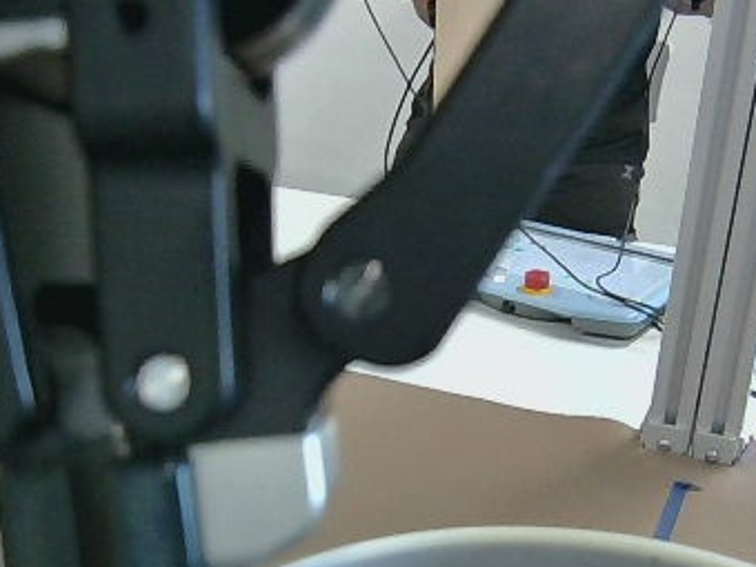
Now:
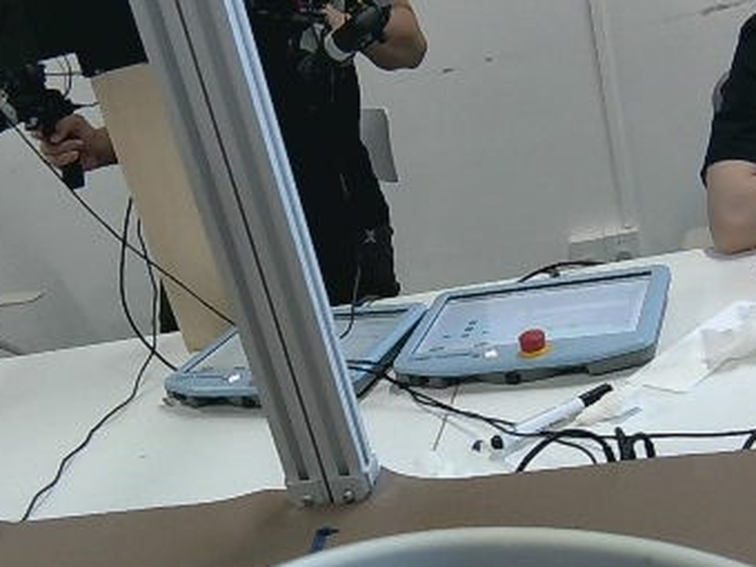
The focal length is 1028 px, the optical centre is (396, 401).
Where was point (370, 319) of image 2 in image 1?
[637, 259]
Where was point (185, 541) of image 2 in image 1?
[516, 445]
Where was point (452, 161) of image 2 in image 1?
[685, 117]
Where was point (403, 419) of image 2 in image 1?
hidden
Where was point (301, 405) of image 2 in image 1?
[709, 349]
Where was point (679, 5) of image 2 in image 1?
out of view
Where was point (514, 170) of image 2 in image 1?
hidden
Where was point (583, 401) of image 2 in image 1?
out of view
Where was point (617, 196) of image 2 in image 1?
out of view
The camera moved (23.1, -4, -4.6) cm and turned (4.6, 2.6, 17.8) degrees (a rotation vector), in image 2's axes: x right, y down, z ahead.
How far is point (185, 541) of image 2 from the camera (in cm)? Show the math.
Same point in image 1: (516, 445)
Lens distortion: small
Without the rotation = (516, 445) rotated by (-4.6, -2.6, -17.8) degrees = (491, 495)
Parallax in x = 491 - 185 = 306 px
Pixels from centre = 491 - 396 = 95 px
Depth = (focal length * move right - pixels from centre * move ahead) / parallax = (1028 * 23.1 - 95 * (-4.6)) / 306 = (23746.8 - (-437)) / 306 = 24183.8 / 306 = 79.0 cm
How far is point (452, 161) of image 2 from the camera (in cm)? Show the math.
Same point in image 1: (685, 117)
Lens distortion: small
Without the rotation = (685, 117) rotated by (-4.6, -2.6, -17.8) degrees = (546, 140)
Parallax in x = 546 - 452 = 94 px
Pixels from centre = 546 - 396 = 150 px
Depth = (focal length * move right - pixels from centre * move ahead) / parallax = (1028 * 23.1 - 150 * (-4.6)) / 94 = (23746.8 - (-690)) / 94 = 24436.8 / 94 = 260.0 cm
